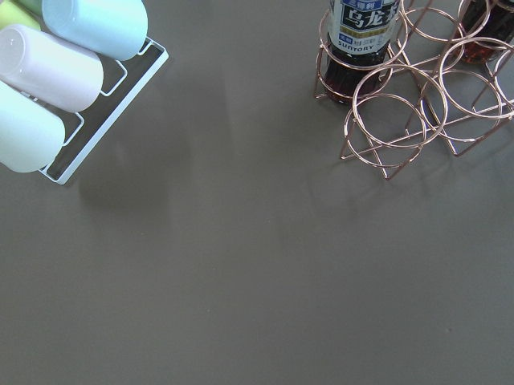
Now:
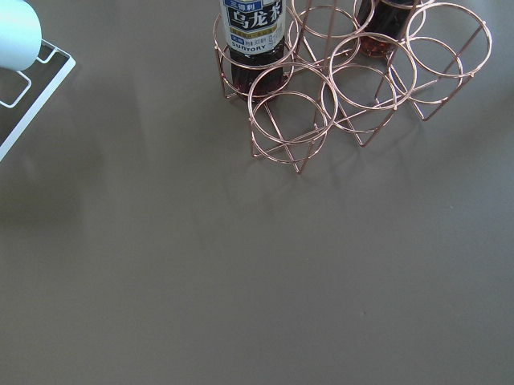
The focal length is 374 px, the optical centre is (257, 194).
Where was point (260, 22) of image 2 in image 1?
[375, 22]
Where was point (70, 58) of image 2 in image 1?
[164, 51]
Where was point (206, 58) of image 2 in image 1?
[295, 57]
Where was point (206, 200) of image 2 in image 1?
[289, 198]
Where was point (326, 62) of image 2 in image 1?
[421, 66]
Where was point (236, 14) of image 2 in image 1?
[352, 12]
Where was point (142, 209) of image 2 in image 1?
[225, 203]
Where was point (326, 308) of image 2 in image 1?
[408, 320]
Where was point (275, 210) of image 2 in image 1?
[360, 215]
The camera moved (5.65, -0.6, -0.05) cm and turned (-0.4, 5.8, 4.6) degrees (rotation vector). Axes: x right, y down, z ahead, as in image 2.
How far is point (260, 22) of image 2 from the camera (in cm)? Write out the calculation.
Same point in image 1: (375, 22)
Lens distortion: small
With the camera's turn undone = (375, 22) rotated by (0.4, -5.8, -4.6) degrees = (321, 16)
Shift in x = 321 − 260 = 61 px
Pixels from centre = 321 − 257 = 64 px
Depth = (focal length × move right − pixels from centre × move ahead) ÷ shift = (374 × 5.65 − 64 × (-0.05)) ÷ 61 = (2113.1 − (-3.2)) ÷ 61 = 2116.3 ÷ 61 = 34.7 cm
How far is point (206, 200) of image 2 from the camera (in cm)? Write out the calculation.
Same point in image 1: (289, 198)
Lens distortion: small
With the camera's turn undone = (289, 198) rotated by (0.4, -5.8, -4.6) degrees = (251, 194)
Shift in x = 251 − 206 = 45 px
Pixels from centre = 251 − 257 = -6 px
Depth = (focal length × move right − pixels from centre × move ahead) ÷ shift = (374 × 5.65 − (-6) × (-0.05)) ÷ 45 = (2113.1 − 0.3) ÷ 45 = 2112.8 ÷ 45 = 47.0 cm
